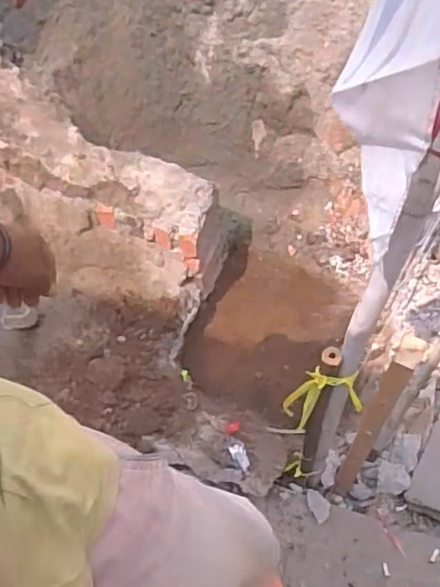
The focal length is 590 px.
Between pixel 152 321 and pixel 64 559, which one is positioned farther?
pixel 152 321

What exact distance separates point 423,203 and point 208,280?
1095mm

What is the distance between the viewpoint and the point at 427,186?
1.468 ft

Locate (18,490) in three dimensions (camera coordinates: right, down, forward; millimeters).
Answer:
(-141, 142, 431)

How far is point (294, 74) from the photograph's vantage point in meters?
1.562

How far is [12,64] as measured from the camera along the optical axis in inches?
61.76

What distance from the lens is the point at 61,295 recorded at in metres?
1.502

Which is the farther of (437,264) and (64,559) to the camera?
(437,264)

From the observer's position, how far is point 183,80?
1.622 metres

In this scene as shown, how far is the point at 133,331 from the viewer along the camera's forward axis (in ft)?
4.733

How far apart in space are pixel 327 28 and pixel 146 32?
43.5 centimetres

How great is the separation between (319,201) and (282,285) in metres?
0.248

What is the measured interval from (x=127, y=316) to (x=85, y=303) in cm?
10.2

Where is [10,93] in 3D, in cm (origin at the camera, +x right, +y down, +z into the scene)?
(-44.7, -42.2, 150.0)

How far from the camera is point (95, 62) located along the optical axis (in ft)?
5.336

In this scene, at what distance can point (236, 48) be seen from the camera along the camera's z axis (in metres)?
1.623

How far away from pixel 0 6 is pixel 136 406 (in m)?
1.002

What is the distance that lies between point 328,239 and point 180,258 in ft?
1.374

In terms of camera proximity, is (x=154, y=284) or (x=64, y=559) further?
(x=154, y=284)

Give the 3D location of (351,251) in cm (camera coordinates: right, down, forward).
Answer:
(35.7, -10.5, 159.2)

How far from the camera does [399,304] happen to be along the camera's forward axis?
149.4 centimetres

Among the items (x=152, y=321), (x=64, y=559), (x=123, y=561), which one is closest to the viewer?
(x=64, y=559)

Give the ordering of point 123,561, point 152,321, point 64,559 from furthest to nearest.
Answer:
point 152,321 → point 123,561 → point 64,559
